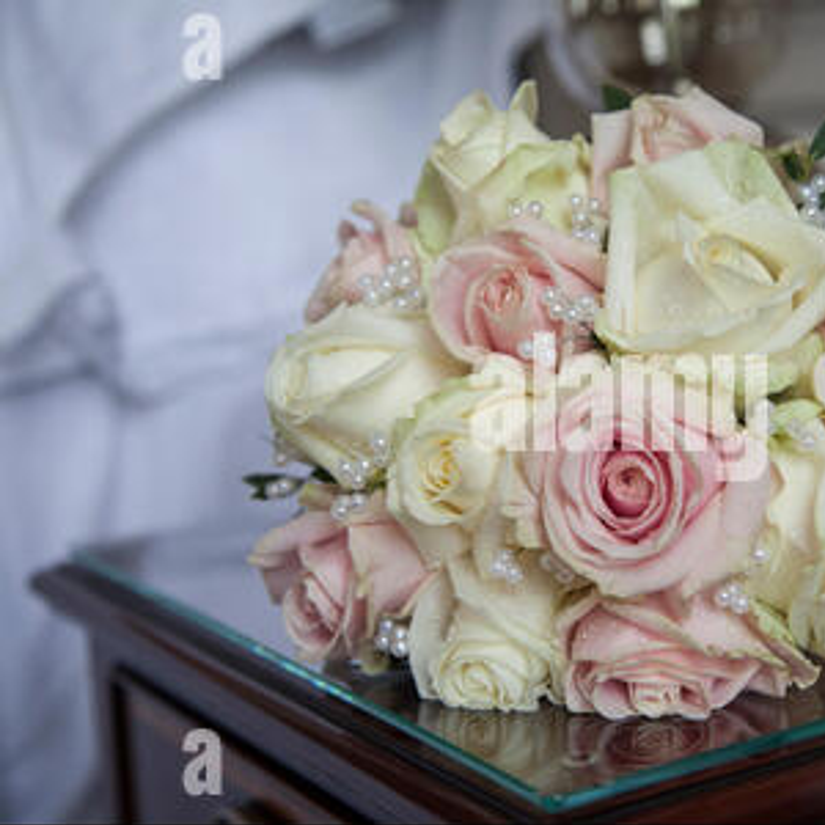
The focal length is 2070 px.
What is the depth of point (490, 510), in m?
0.62
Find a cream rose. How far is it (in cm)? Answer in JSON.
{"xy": [713, 257], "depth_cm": 61.9}
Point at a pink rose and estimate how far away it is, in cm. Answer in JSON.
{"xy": [669, 658], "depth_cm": 61.4}
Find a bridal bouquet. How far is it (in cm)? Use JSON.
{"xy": [622, 413], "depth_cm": 59.0}
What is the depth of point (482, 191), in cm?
66.6
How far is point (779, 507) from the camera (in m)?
0.62
